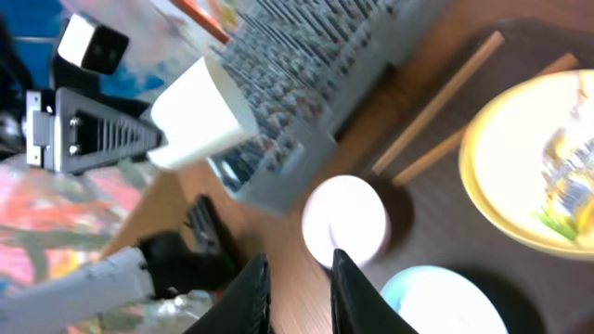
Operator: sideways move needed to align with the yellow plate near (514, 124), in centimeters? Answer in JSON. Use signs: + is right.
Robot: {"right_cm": 24.9}
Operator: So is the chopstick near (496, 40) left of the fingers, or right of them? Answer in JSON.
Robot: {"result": "right"}
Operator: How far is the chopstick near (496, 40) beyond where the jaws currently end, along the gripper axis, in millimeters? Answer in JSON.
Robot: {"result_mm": 347}
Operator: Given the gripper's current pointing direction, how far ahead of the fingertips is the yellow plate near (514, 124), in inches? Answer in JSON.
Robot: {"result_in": 10.2}
